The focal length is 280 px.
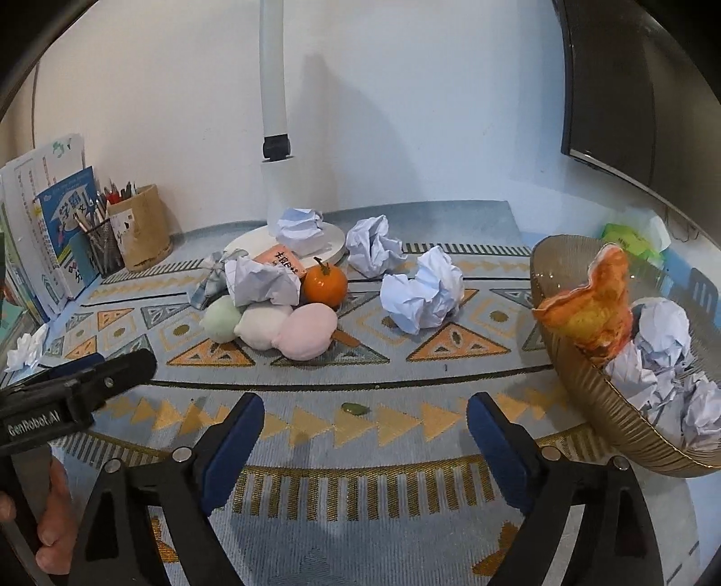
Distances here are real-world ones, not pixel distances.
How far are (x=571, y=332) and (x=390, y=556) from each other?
5.34 inches

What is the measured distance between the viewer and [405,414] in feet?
0.54

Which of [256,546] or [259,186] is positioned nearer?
[256,546]

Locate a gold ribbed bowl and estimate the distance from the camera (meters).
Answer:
[586, 397], 0.110 meters

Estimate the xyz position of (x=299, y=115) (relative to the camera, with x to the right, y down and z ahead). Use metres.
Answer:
(-0.087, -0.275, 0.298)

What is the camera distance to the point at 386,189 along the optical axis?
1.231 feet

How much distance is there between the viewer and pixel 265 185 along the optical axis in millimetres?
297

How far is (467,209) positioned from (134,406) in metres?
0.47

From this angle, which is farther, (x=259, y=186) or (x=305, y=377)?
(x=259, y=186)

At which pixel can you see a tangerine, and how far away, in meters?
[325,284], 0.228 meters

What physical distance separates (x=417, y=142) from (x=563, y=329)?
1.116ft

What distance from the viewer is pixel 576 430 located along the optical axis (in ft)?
0.46

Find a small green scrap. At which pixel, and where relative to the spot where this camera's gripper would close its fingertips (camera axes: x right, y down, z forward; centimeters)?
[354, 408], offset (-0.7, 2.0, 3.8)

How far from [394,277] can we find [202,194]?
358mm

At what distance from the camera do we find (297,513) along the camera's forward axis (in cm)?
11.5

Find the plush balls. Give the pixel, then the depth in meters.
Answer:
(271, 327), 0.189 meters

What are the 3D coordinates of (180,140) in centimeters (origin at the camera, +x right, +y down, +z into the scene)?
(-28.1, -27.2, 29.2)

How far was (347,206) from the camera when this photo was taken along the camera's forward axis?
39.0 cm

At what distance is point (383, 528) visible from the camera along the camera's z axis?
110mm

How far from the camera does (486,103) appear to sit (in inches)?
11.18

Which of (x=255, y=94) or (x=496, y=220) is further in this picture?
(x=496, y=220)

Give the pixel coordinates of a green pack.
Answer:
(631, 239)
